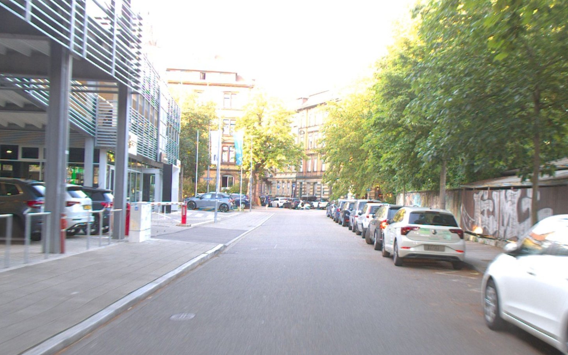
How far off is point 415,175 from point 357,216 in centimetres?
374

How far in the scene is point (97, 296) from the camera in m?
8.72

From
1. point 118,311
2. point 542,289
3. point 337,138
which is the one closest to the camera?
point 542,289

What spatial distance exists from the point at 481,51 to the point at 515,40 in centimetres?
109

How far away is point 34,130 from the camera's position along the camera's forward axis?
3009 cm

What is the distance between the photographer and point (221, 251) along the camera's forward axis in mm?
18507

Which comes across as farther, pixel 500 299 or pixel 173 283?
pixel 173 283

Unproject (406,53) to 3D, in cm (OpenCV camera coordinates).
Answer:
(470, -453, 2420)

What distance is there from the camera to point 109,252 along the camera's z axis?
14407 mm

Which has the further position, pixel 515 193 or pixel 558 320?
pixel 515 193

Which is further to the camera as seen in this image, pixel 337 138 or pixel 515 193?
pixel 337 138

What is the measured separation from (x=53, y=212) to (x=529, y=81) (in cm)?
1122

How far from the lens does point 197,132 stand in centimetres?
6284

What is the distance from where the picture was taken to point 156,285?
10.5 meters

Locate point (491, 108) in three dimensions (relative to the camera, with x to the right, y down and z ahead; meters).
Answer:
(4.91, -1.56, 14.75)

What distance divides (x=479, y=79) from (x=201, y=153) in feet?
162

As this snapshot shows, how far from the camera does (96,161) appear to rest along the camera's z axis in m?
30.9

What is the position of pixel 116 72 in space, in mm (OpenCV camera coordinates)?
(-5108, -3038, 19605)

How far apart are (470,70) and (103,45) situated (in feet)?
30.5

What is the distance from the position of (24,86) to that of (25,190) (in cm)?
797

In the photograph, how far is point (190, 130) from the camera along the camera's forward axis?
63330mm

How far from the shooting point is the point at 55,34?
14.4 m

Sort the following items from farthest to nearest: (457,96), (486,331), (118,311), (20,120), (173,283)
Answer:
(20,120), (457,96), (173,283), (118,311), (486,331)
